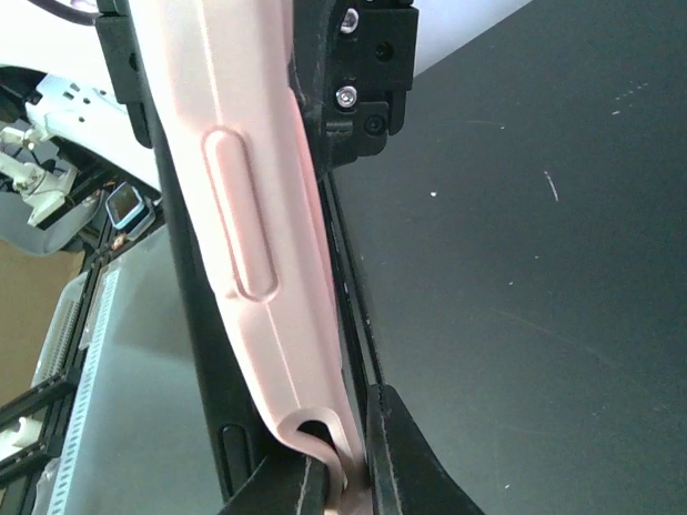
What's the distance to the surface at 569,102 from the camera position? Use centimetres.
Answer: Somewhere near 48.4 cm.
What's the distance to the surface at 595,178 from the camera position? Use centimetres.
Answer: Somewhere near 41.9 cm.
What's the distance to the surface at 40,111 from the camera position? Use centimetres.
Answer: Somewhere near 38.3 cm.
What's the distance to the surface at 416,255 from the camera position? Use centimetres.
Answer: Somewhere near 48.5 cm.
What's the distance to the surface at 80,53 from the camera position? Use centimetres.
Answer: Somewhere near 28.8 cm.
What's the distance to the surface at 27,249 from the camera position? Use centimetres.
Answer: Somewhere near 146.9 cm.
